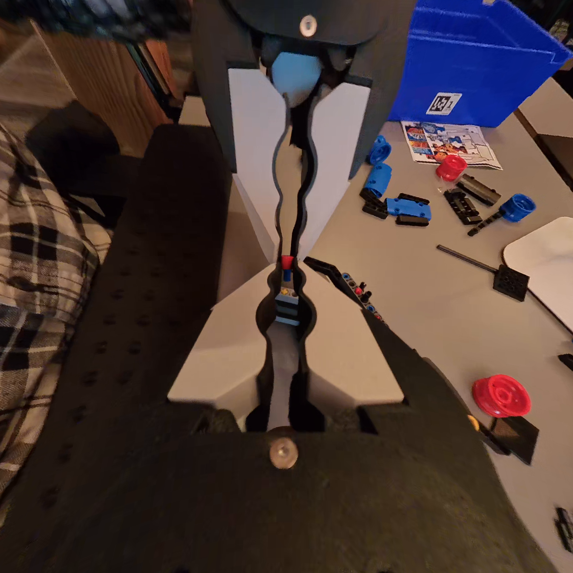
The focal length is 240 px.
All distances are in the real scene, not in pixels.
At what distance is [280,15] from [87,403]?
0.234 m

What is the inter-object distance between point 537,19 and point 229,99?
1147 mm

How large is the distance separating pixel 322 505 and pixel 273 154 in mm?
131

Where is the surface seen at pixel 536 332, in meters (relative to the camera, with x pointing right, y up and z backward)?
(0.255, -0.047, -0.246)

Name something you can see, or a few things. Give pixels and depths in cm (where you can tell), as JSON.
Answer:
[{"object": "blue bin", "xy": [471, 55], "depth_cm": 31.3}, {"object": "blue pin", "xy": [286, 274]}, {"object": "plate", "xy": [508, 280], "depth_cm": 26.6}, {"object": "leaflet", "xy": [449, 145], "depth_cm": 38.0}, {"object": "white tray", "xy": [545, 263], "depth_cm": 28.6}]

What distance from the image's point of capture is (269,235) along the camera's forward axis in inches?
5.54

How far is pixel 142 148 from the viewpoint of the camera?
61.7 cm

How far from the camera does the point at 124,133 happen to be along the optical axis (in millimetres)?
586

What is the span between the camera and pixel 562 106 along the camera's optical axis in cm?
48.5

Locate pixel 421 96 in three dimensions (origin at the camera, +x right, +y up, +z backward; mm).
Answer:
(201, 283, -359)

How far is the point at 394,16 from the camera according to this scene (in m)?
0.098

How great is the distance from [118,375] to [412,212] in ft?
1.107

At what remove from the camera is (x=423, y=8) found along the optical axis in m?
0.413

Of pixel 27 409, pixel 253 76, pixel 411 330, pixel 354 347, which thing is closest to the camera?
pixel 354 347

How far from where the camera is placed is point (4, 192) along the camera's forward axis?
0.530 feet

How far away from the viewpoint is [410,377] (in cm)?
6.9

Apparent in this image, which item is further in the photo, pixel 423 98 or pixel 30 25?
pixel 30 25

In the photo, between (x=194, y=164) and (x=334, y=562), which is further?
(x=194, y=164)
